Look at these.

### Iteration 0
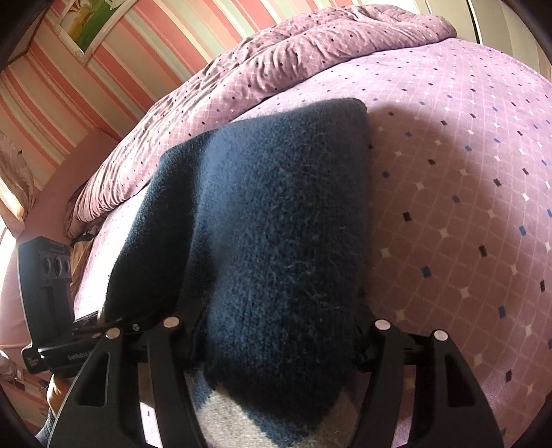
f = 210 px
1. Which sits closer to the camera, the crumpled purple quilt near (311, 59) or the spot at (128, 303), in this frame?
spot at (128, 303)
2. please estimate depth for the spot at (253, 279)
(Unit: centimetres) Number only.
8.3
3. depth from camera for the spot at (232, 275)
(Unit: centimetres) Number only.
9.2

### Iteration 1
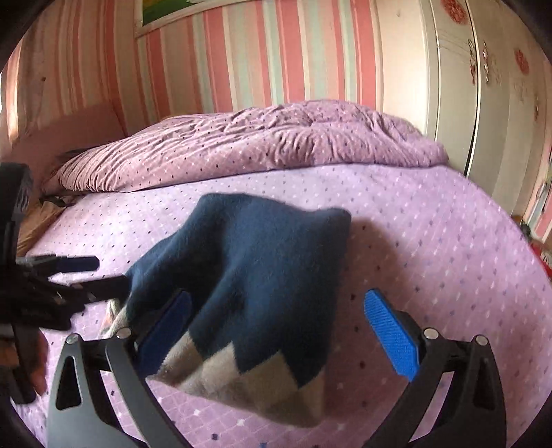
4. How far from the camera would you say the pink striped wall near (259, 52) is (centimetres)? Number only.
109.2
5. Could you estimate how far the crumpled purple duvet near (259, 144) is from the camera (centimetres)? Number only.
61.0
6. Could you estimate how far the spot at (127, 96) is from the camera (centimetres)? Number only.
124.2
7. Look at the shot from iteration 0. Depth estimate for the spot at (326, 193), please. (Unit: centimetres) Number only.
9.4
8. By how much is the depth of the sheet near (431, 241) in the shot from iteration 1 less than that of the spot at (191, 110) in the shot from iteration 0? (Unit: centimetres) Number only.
17.3
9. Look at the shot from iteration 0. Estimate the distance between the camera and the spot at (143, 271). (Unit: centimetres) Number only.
14.1
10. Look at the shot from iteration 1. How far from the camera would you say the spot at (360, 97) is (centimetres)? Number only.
123.3
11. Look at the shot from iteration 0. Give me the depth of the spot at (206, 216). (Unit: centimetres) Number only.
13.2
